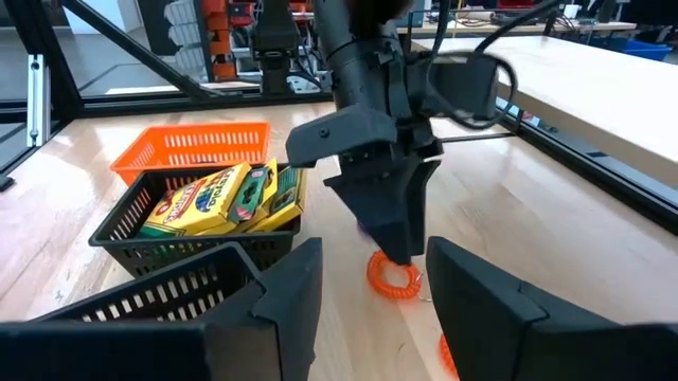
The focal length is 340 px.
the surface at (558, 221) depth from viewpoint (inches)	14.2
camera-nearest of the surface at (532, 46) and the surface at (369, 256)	surface at (369, 256)
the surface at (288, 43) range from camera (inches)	23.9
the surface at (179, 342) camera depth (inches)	1.4
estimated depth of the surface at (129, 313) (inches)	8.7
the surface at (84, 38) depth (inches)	176.9
